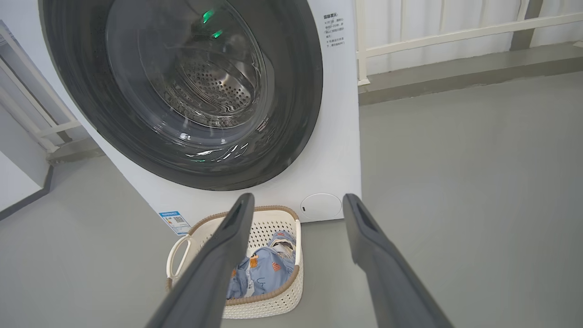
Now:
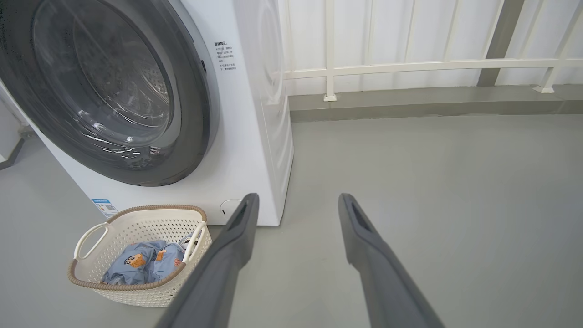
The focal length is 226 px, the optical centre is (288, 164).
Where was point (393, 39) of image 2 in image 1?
[425, 12]
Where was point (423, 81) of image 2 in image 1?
[455, 53]
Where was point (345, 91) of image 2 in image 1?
[374, 73]
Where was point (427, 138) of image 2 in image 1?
[478, 109]
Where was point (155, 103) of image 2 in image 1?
[233, 98]
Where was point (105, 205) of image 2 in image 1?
[174, 217]
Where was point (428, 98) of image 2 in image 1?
[465, 69]
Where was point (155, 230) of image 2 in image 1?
hidden
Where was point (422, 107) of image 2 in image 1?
[463, 79]
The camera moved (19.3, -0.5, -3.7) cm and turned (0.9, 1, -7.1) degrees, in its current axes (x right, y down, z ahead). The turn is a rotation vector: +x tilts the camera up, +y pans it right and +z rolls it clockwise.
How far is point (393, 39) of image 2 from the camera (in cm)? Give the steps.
In image 1: (425, 12)
Lens distortion: too large to triangulate
Depth by eye ≈ 106.5 cm
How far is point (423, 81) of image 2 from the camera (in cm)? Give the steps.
In image 1: (455, 53)
Lens distortion: too large to triangulate
Depth by eye ≈ 122.9 cm
